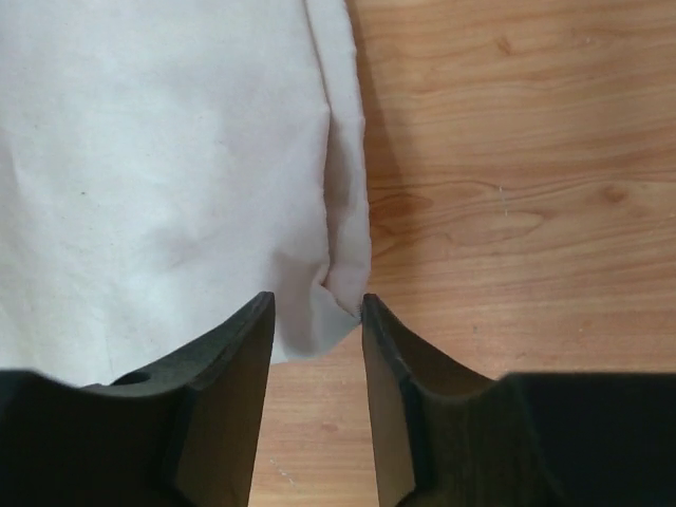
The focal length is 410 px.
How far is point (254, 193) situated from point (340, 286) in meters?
0.064

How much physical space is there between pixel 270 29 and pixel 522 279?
173mm

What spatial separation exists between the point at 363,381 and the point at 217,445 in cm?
15.0

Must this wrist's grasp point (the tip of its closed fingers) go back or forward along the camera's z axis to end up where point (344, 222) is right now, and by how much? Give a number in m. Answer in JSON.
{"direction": "forward", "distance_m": 0.041}

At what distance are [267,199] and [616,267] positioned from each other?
16.5 cm

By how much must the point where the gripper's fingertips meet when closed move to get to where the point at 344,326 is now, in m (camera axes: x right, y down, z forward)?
(0.011, 0.014, 0.033)

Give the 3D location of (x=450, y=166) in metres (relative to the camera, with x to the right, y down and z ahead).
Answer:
(0.055, -0.040, 0.196)

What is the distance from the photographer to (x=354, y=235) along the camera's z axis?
18.8cm

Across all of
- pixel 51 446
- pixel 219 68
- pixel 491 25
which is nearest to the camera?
pixel 51 446

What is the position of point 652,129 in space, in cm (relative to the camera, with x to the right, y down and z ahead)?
(13.8, -5.3, 17.7)

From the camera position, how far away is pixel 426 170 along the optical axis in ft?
0.652

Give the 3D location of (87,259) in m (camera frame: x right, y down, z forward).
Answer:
(-0.140, 0.005, 0.230)

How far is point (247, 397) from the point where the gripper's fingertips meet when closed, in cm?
5.2

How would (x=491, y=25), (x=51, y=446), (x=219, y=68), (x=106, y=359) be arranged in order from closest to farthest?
(x=51, y=446), (x=491, y=25), (x=219, y=68), (x=106, y=359)

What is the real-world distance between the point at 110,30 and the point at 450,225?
20.5 cm

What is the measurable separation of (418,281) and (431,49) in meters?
0.111

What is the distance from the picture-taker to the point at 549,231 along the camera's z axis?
0.190 m

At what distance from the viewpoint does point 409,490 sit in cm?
7.1

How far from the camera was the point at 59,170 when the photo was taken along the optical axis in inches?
9.11

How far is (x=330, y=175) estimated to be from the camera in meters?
0.195

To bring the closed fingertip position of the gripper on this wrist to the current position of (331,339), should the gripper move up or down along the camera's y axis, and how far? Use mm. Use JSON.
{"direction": "down", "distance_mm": 20}

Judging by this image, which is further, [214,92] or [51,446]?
[214,92]

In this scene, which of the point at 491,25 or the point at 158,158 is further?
the point at 158,158

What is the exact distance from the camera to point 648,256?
0.183 m

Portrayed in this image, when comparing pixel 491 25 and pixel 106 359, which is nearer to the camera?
pixel 491 25

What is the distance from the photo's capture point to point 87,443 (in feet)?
0.139

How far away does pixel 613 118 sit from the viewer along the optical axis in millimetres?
179
